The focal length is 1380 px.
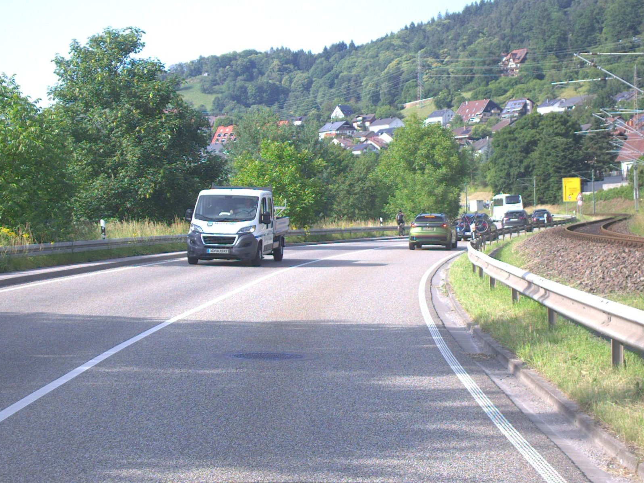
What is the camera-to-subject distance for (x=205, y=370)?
13.5m

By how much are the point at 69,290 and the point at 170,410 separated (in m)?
15.5

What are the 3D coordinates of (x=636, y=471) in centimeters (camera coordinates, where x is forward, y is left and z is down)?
(849, -192, 140)

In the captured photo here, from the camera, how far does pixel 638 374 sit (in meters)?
11.7

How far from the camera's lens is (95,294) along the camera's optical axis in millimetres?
24508

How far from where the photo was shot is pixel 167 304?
22.9 meters

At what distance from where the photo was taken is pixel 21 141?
37.1 meters

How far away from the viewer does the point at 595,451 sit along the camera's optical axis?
9455mm

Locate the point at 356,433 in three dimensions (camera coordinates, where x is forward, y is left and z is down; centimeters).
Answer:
(979, -24, 135)

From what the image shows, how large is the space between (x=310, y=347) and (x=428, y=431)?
239 inches

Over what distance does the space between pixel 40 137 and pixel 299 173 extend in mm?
36602

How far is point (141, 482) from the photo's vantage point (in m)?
7.81

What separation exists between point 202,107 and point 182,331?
125ft

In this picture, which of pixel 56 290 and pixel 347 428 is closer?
pixel 347 428

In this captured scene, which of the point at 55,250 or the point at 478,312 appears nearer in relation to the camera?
the point at 478,312

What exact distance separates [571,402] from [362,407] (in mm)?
1732

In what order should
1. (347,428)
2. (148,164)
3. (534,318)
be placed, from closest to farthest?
(347,428)
(534,318)
(148,164)

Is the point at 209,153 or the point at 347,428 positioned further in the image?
the point at 209,153

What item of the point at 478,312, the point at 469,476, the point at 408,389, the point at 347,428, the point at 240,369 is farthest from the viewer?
the point at 478,312

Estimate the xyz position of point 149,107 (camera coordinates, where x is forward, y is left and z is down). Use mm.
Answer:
(54430, 6829, -5278)

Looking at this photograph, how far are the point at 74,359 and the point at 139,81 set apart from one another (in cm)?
4238

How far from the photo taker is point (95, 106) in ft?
184

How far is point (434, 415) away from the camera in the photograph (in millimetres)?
10825
